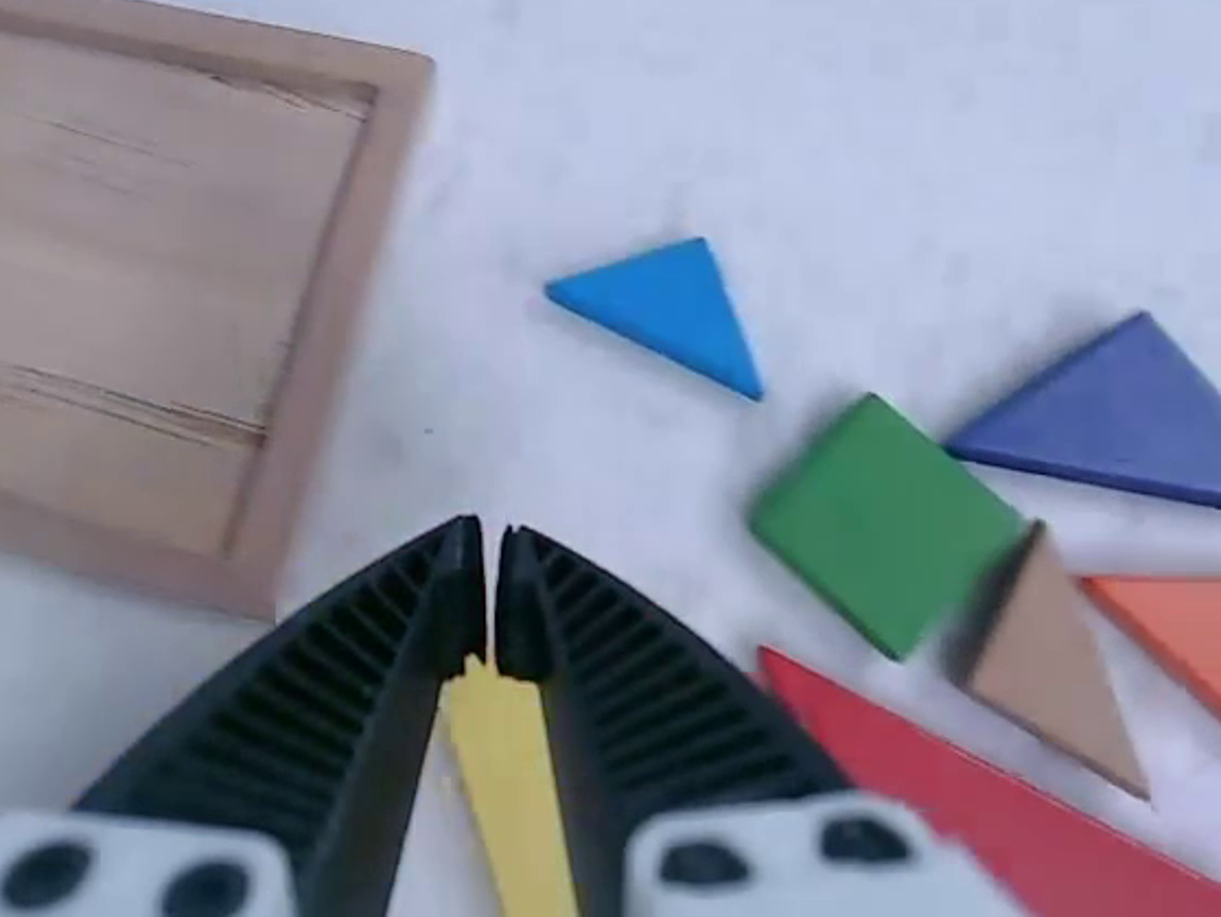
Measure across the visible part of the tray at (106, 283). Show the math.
True size: about 12.1 cm
Edge pixels: (10, 553), (168, 6)
Apparent size = sqrt((168 - 10)^2 + (553 - 6)^2) = 569 px
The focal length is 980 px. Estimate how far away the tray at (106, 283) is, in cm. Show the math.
Distance from the camera = focal length * true size / apparent size = 980 * 12.1 / 569 = 20.8 cm
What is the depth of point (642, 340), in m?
0.195
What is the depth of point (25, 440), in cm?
20.2
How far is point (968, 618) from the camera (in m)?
0.184
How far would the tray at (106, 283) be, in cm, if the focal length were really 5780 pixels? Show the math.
Distance from the camera = focal length * true size / apparent size = 5780 * 12.1 / 569 = 122.9 cm
